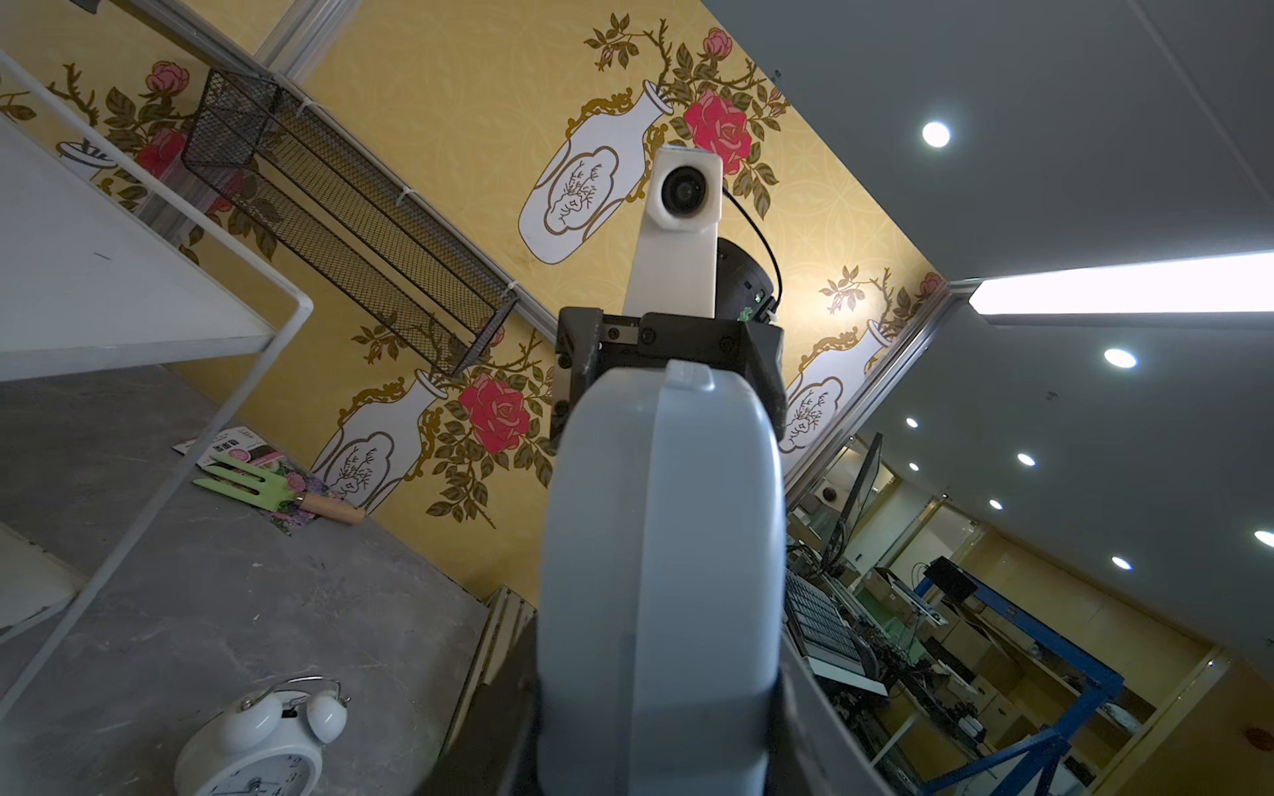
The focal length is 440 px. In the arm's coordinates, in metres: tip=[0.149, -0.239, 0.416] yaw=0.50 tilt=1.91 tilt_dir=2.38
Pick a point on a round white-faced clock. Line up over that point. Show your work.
Round white-faced clock: at (254, 753)
Where the gripper would land: below the picture
Gap right in the picture ≈ -0.081 m
Gap up in the picture ≈ 0.208 m
Picture right, in the arm's axes = (cos(yaw), sin(yaw)) = (cos(0.50), sin(0.50)) = (0.878, 0.479)
Picture up, in the arm's axes = (-sin(yaw), cos(yaw)) = (-0.479, 0.878)
Move = gap right * picture right + gap up * picture up = -0.081 * (0.878, 0.479) + 0.208 * (-0.479, 0.878) = (-0.171, 0.144) m
New position = tip + move = (0.149, -0.239) + (-0.171, 0.144) = (-0.022, -0.095) m
Distance to move = sqrt((-0.171)^2 + 0.144^2) = 0.224 m
Lined up to begin with (within 0.02 m)? 0.224 >= 0.02, so no
